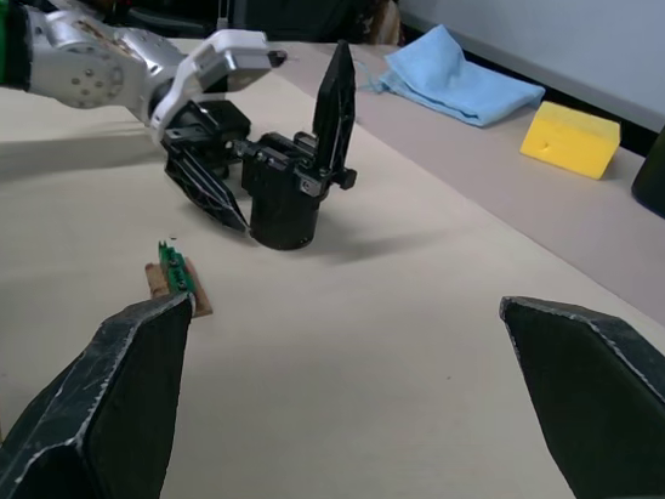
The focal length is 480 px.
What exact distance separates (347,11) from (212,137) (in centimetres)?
71.3

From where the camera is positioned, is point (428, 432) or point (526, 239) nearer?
point (428, 432)

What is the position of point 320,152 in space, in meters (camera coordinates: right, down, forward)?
(-0.006, -0.056, 0.281)

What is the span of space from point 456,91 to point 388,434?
609 millimetres

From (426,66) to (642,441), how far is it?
0.727 metres

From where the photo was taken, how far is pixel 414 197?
1.402ft

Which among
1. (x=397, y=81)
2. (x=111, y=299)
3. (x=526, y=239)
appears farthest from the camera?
(x=397, y=81)

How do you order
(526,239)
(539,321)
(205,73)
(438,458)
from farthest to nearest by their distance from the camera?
(526,239) → (205,73) → (438,458) → (539,321)

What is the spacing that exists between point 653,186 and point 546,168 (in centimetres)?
10.6

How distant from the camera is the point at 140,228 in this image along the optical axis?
0.313 m

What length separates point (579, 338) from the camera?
0.078 meters

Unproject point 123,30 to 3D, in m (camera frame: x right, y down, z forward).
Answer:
(-0.163, -0.171, 0.370)

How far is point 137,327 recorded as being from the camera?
7.5 cm

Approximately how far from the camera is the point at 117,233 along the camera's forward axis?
305 mm

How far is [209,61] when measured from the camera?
0.324m

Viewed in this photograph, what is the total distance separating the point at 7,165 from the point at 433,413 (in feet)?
1.136

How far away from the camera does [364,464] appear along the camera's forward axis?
0.202m

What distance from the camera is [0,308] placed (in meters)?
0.237

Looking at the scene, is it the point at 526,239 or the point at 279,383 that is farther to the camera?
the point at 526,239

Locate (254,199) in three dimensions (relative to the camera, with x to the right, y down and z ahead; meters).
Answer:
(-0.051, -0.032, 0.313)

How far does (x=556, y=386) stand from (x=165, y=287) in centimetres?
22.4

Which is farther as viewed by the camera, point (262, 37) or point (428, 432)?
point (262, 37)

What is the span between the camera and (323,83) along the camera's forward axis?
26.6cm
